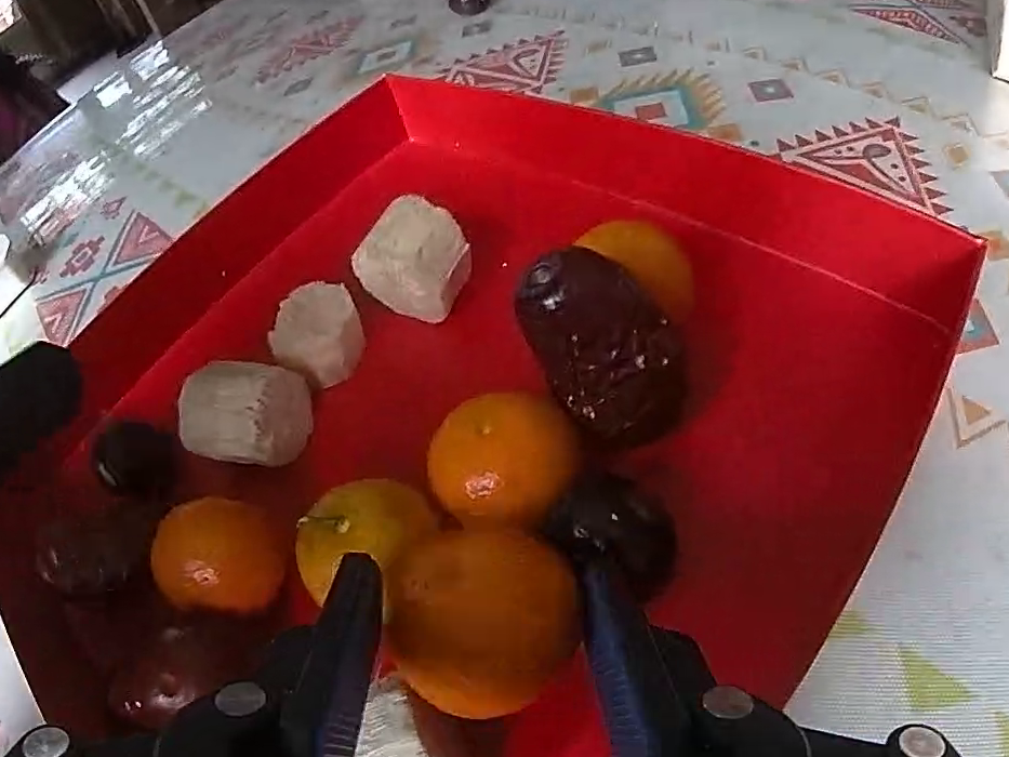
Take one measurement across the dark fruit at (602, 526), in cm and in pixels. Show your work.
Physical span ≈ 2.7 cm
Endpoints: (564, 496), (668, 579)
Span in pixels = sqrt((668 - 564)^2 + (579 - 496)^2) = 133 px
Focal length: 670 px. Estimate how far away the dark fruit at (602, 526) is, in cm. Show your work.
Depth = focal length * physical span / span in pixels = 670 * 2.7 / 133 = 13.6 cm
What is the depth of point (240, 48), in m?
0.456
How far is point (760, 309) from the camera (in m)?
0.175
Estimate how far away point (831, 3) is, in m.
0.284
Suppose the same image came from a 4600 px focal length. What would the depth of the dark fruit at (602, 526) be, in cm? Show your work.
Depth = focal length * physical span / span in pixels = 4600 * 2.7 / 133 = 93.4 cm
